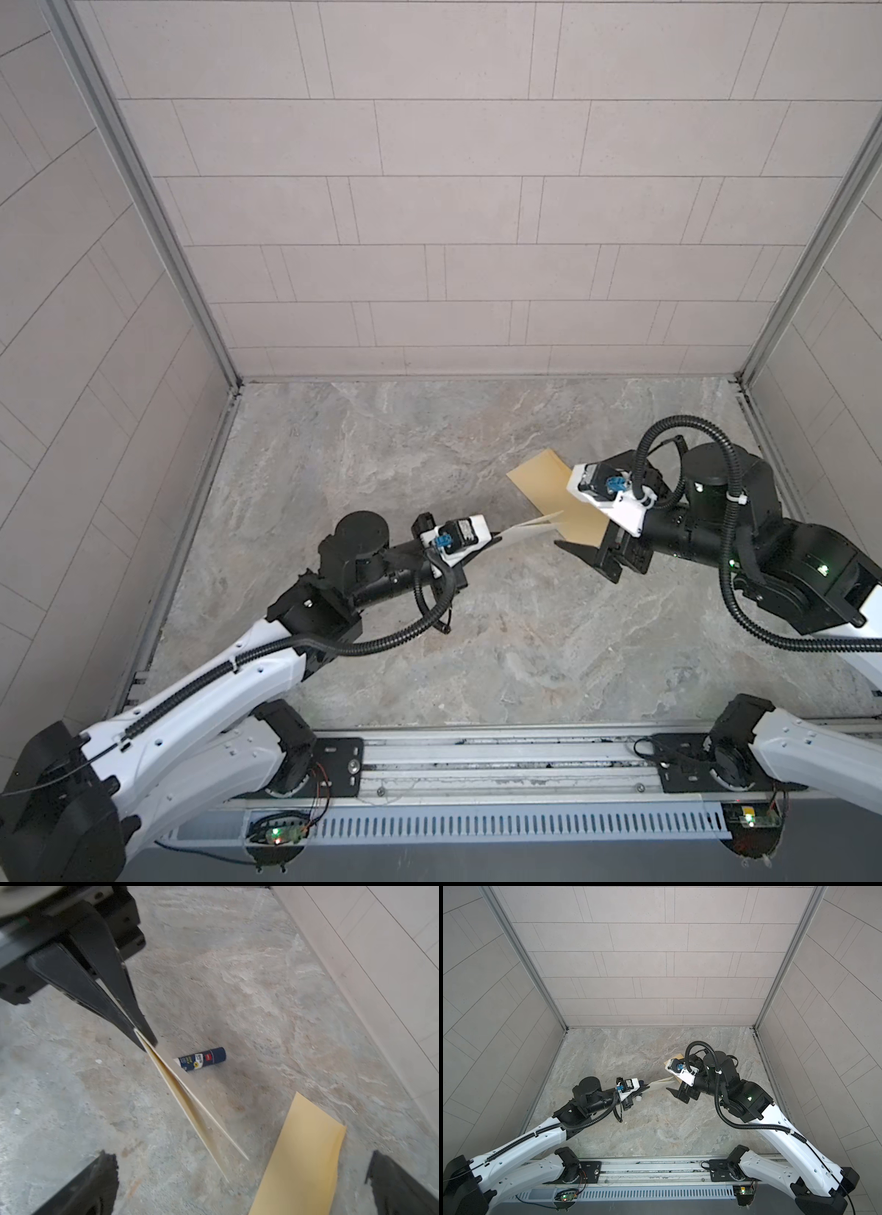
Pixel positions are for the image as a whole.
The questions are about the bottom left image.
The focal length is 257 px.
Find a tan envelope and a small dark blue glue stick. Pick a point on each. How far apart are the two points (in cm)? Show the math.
Tan envelope: at (304, 1173), depth ≈ 42.5 cm
Small dark blue glue stick: at (201, 1059), depth ≈ 43.8 cm
Offset in the image plane ≈ 24.4 cm
Depth offset = 43.8 - 42.5 = 1.3 cm
Straight-line distance = sqrt(offset in the image plane^2 + depth offset^2) = sqrt(24.4^2 + 1.3^2) = 24.4 cm
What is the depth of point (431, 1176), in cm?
50.3
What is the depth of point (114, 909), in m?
0.186
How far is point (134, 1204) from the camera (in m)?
0.334
